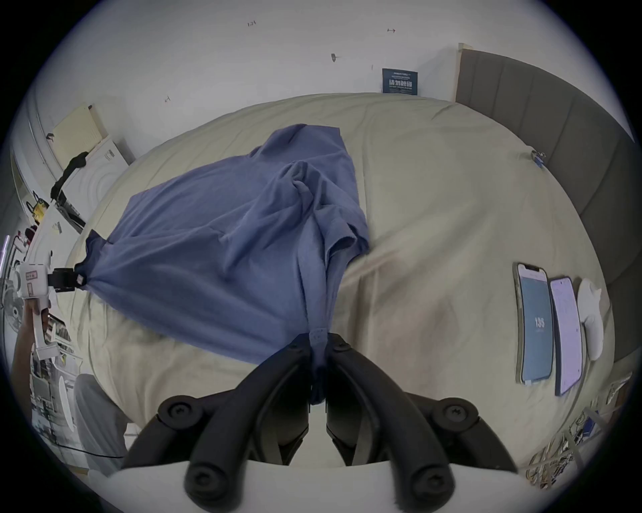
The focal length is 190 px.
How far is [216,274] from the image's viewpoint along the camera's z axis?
0.615 feet

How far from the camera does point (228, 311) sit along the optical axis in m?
0.169

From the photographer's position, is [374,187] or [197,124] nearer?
[374,187]

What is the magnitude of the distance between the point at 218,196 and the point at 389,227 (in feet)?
0.833

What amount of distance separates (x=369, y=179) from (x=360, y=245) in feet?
0.366

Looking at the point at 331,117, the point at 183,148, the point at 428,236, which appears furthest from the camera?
the point at 183,148

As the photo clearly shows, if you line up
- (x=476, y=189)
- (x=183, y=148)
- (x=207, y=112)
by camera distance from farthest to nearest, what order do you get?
(x=207, y=112) > (x=183, y=148) > (x=476, y=189)

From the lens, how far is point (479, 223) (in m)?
0.187

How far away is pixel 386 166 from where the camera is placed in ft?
0.833

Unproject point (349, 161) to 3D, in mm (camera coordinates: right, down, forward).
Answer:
(44, -145, 265)

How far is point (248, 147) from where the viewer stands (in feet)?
1.174

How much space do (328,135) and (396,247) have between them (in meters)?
0.260

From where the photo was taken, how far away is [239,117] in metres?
0.583

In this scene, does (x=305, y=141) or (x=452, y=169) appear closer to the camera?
(x=452, y=169)

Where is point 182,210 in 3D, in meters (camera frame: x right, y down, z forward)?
(-0.240, -0.080, 0.264)

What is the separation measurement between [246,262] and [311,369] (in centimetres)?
13.6

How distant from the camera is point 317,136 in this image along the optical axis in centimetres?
31.0

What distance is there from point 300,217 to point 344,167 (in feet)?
0.390

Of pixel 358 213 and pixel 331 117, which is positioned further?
pixel 331 117

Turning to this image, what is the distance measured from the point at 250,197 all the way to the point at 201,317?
171 mm

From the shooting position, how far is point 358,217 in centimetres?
20.1

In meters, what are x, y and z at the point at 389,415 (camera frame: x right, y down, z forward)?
(0.021, 0.050, 0.043)

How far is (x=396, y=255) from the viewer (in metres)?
0.183
